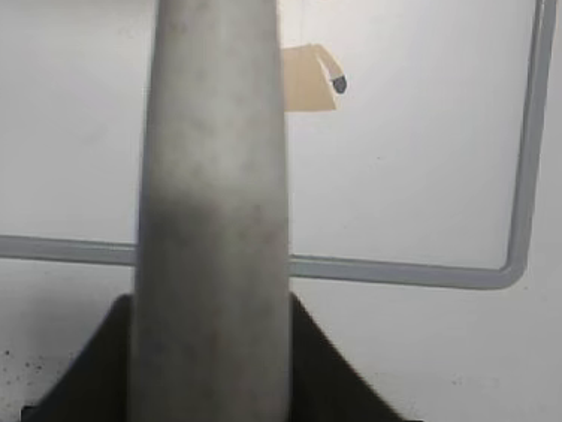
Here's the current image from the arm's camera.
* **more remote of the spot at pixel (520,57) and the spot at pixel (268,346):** spot at pixel (520,57)
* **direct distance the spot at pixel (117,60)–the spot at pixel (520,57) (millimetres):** 149
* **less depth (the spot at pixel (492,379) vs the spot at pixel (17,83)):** spot at pixel (17,83)
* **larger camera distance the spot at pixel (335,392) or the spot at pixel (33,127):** spot at pixel (33,127)
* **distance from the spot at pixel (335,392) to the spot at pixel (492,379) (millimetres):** 225
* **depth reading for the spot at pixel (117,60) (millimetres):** 261
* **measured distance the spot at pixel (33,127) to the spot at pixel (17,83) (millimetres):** 17
